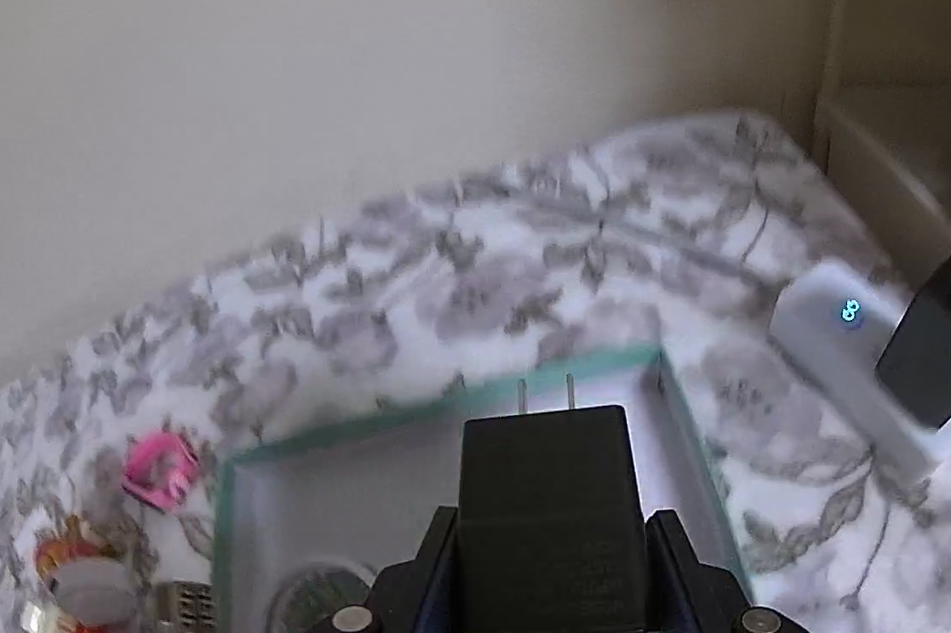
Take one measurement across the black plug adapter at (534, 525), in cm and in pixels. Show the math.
Real span ≈ 3.8 cm
Endpoints: (456, 530), (642, 519)
Span in the image = sqrt((642 - 456)^2 + (530 - 519)^2) = 186 px
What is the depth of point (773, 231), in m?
0.296
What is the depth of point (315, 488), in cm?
24.7
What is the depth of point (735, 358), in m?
0.253
